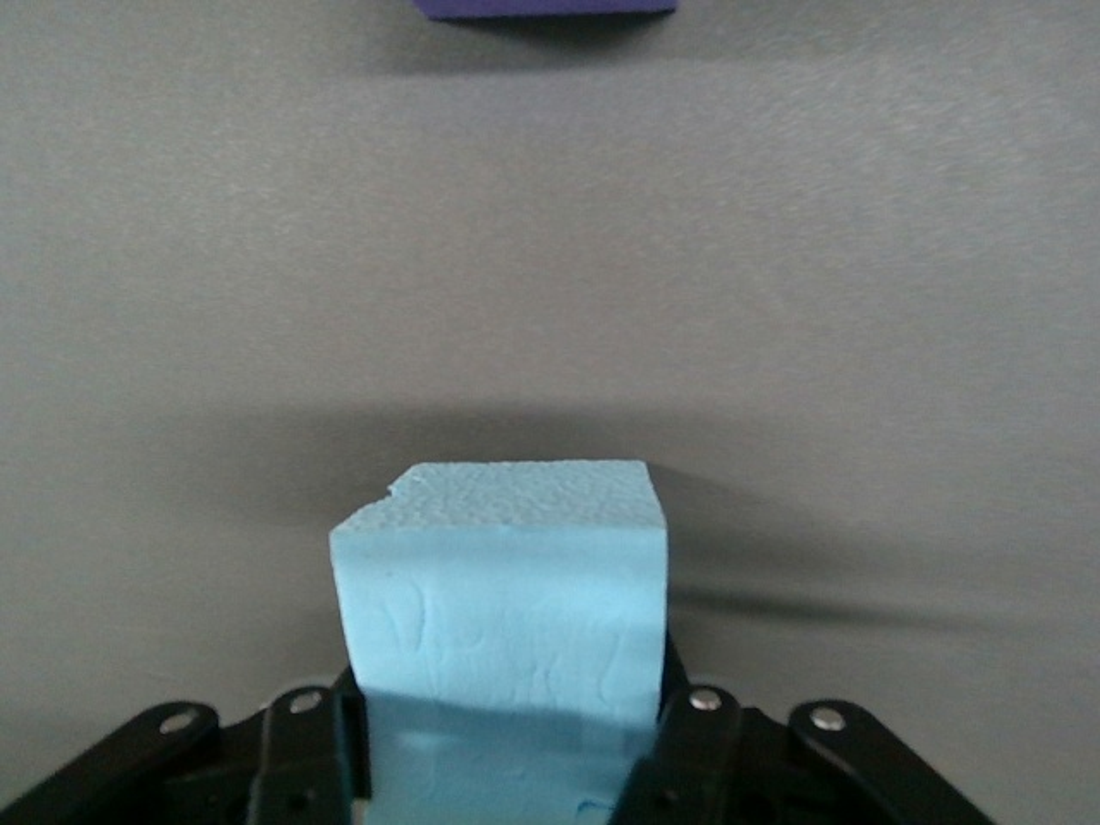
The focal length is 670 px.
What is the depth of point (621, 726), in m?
0.118
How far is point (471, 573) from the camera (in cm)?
11.2
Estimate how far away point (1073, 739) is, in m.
0.161
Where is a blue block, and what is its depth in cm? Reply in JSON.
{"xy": [502, 585], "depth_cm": 11.2}
